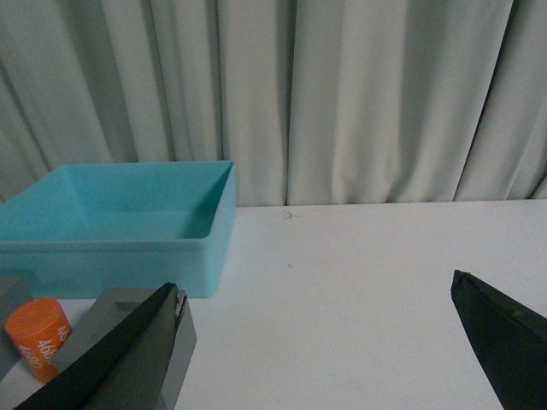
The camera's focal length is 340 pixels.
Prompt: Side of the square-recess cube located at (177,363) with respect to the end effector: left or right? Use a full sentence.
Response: The square-recess cube located at (177,363) is positioned to the gripper's left.

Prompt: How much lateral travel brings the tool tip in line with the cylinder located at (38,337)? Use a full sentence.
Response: Measured sideways from the fingers, the position of the cylinder located at (38,337) is 23.0 cm left.

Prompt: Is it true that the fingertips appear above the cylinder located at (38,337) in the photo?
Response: Yes.

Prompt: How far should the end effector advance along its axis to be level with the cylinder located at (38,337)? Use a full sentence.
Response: Along the tool axis, the cylinder located at (38,337) sits beyond the tool tip by 13.7 cm.

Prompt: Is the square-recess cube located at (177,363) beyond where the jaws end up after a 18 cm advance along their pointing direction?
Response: No.

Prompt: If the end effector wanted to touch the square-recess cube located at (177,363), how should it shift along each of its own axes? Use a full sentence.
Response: Using the gripper's own axes, the move from the fingertips to the square-recess cube located at (177,363) is 10.6 cm left, 23.6 cm down and 14.1 cm forward.

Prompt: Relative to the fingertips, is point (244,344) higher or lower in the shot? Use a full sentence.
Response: Point (244,344) is lower in the shot.

